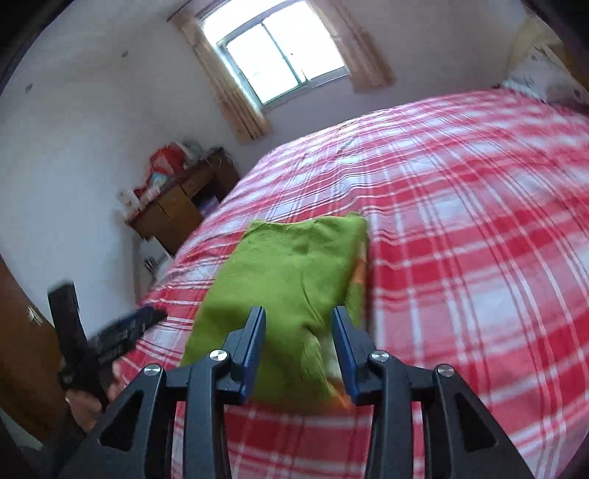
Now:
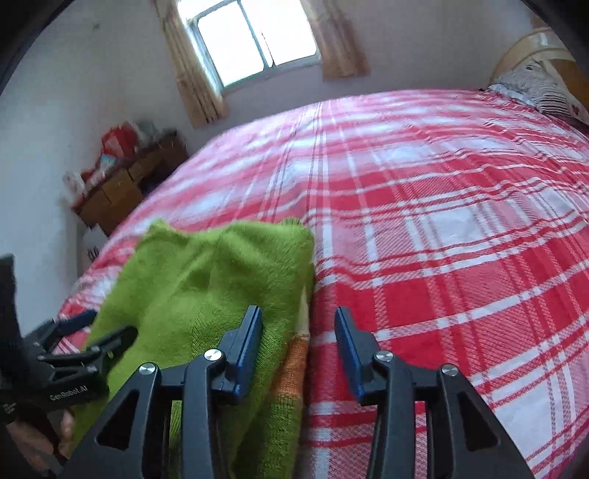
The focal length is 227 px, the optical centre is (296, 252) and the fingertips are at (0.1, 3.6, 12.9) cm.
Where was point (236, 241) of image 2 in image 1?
[323, 228]
